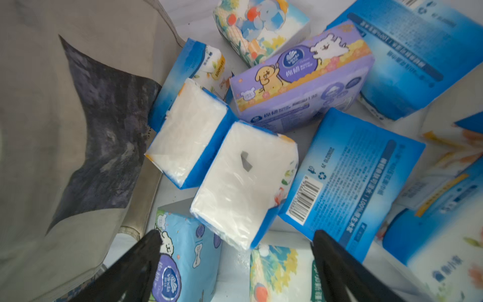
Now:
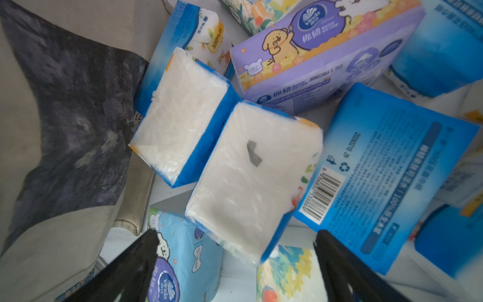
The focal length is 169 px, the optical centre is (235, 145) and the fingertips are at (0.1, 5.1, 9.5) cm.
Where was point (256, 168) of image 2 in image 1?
[247, 172]
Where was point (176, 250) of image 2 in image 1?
[180, 247]
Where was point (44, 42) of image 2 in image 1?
[88, 74]
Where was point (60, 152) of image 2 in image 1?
[96, 157]
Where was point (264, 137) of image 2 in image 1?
[254, 148]
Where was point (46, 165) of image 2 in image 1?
[85, 167]
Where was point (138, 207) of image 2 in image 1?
[142, 215]
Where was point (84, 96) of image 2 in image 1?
[111, 114]
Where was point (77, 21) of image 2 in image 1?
[111, 56]
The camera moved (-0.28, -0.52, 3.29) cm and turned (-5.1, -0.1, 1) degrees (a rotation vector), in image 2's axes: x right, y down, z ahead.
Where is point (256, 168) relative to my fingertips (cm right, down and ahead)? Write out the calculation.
Same point in image 1: (247, 172)
Lens distortion: small
Without the rotation = (247, 172) rotated by (5.1, 0.1, -1) degrees = (248, 157)
Disparity in y = 157 − 168 = -11 px
Pixels from centre = 157 − 145 = 12 px
Depth = (focal length × move down − pixels from centre × move ahead) / disparity = (169 × (-0.52) − 12 × 3.29) / (-11) = (-87.88 − 39.48) / (-11) = -127.36 / (-11) = 11.6 cm
Right of the camera = (x − centre x) × depth / focal length = (256 − 235) × 11.6 / 169 = 1.4 cm
Down from the camera = (y − centre y) × depth / focal length = (168 − 145) × 11.6 / 169 = 1.6 cm
From the fingertips = (right, down, depth) − fingertips = (1.4, 1.6, 11.6) − (0.1, 5.1, 9.5) = (1.3, -3.5, 2.1) cm
If I closed now, would that point be between the fingertips? no
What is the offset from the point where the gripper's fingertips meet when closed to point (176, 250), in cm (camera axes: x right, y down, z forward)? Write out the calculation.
Same point in image 1: (180, 247)
Lens distortion: small
Without the rotation = (180, 247) rotated by (5.1, 0.1, -1) degrees = (185, 228)
Disparity in y = 228 − 250 = -22 px
Pixels from centre = 228 − 145 = 83 px
Depth = (focal length × move down − pixels from centre × move ahead) / disparity = (169 × (-0.52) − 83 × 3.29) / (-22) = (-87.88 − 273.07) / (-22) = -360.95 / (-22) = 16.4 cm
Right of the camera ≈ -5.7 cm
Down from the camera ≈ 9.6 cm
From the fingertips = (right, down, depth) − fingertips = (-5.7, 9.6, 16.4) − (0.1, 5.1, 9.5) = (-5.8, 4.5, 6.9) cm
If I closed now, would that point be between the fingertips? no
